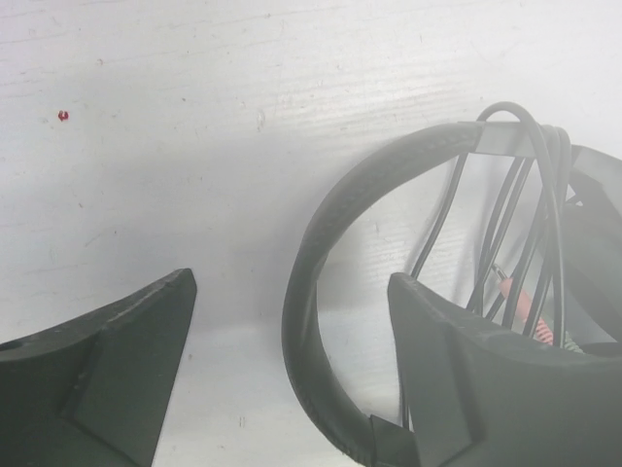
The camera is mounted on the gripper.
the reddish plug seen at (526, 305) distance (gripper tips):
11.3 centimetres.
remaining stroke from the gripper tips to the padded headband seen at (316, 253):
0.6 centimetres.
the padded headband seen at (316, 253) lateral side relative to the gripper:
Right.
